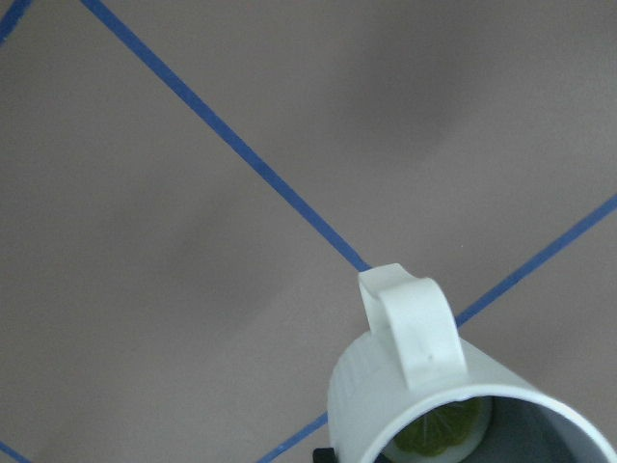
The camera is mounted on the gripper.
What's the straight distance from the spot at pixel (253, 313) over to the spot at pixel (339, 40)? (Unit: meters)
0.222 m
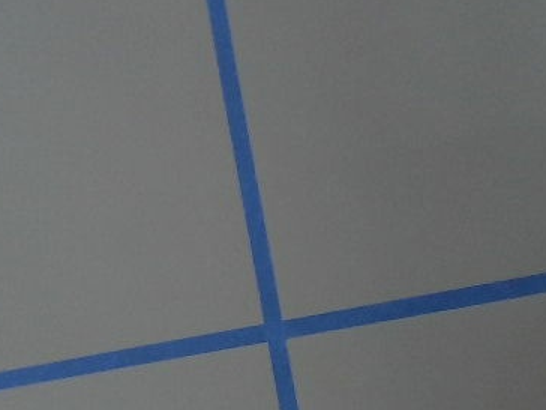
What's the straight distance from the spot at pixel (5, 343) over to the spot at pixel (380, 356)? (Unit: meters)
0.206 m
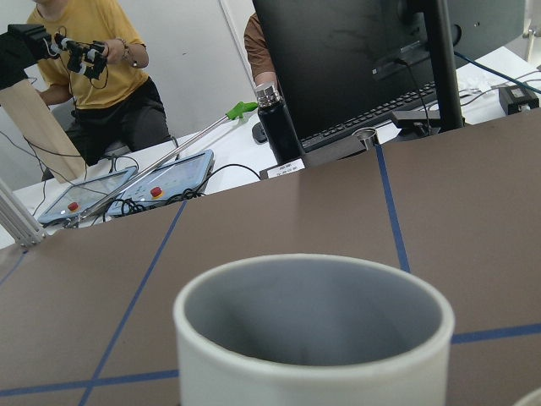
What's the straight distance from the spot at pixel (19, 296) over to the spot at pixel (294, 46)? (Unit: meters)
0.692 m
